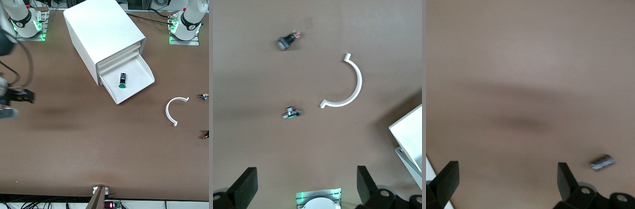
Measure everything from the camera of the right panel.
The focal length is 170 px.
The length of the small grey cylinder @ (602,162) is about 7cm.
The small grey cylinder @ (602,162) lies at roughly 50cm from the camera.
